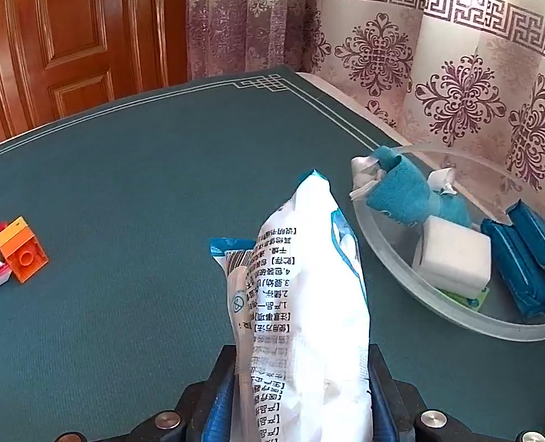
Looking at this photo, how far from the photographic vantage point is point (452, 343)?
0.199 metres

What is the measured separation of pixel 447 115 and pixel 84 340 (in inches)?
16.80

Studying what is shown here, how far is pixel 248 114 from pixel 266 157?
4.38 inches

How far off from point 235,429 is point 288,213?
0.230 ft

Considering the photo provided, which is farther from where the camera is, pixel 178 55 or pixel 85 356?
pixel 178 55

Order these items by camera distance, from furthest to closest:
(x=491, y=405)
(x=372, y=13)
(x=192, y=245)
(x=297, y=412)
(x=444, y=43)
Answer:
(x=372, y=13) → (x=444, y=43) → (x=192, y=245) → (x=491, y=405) → (x=297, y=412)

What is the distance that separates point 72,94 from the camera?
828 millimetres

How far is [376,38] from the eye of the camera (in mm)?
484

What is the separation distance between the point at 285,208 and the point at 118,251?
195mm

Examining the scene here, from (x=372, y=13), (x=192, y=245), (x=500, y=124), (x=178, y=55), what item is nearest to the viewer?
(x=192, y=245)

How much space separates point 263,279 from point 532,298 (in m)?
0.219

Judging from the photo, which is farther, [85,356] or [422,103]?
[422,103]

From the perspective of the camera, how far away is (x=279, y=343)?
3.46 inches

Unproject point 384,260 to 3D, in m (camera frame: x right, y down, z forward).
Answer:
(0.072, 0.025, 0.211)

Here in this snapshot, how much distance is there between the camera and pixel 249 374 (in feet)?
0.309

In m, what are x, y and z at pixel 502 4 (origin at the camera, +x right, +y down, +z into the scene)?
(0.258, -0.270, 0.282)

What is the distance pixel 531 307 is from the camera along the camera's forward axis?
197 millimetres

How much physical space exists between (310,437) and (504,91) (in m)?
0.447

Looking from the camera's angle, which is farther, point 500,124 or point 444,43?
point 500,124

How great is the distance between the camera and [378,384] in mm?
86

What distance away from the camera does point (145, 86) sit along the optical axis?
0.930 metres

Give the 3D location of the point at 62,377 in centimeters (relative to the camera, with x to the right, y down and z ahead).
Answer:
(-13.8, 9.4, 17.6)

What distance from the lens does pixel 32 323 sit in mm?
203
